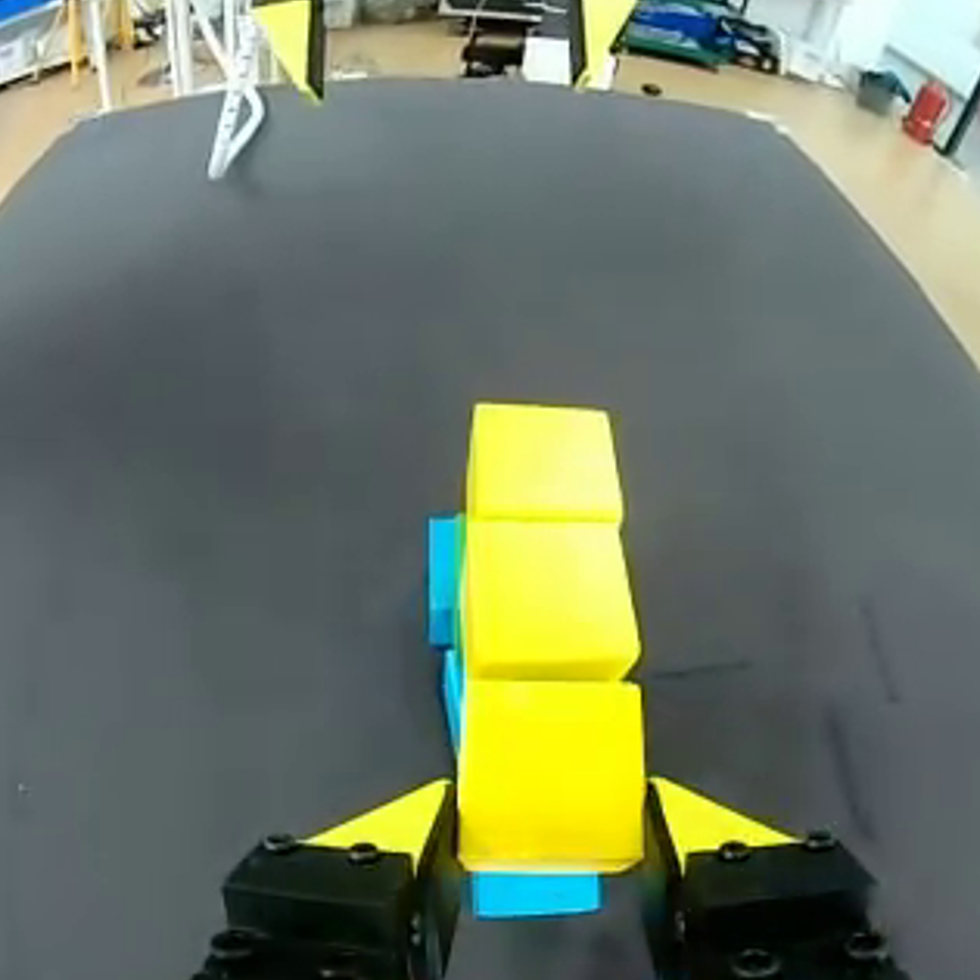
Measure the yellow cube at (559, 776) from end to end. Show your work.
Real span ≈ 3.0 cm
Edge pixels: (458, 776), (642, 776)
Span in the image = 642 − 458 = 184 px
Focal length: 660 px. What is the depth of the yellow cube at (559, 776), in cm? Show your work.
Depth = focal length × real span ÷ span in the image = 660 × 3.0 ÷ 184 = 10.8 cm
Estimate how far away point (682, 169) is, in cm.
42.0
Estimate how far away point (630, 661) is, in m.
0.116
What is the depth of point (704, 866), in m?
0.079
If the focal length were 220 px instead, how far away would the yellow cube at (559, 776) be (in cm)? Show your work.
Depth = focal length × real span ÷ span in the image = 220 × 3.0 ÷ 184 = 3.6 cm
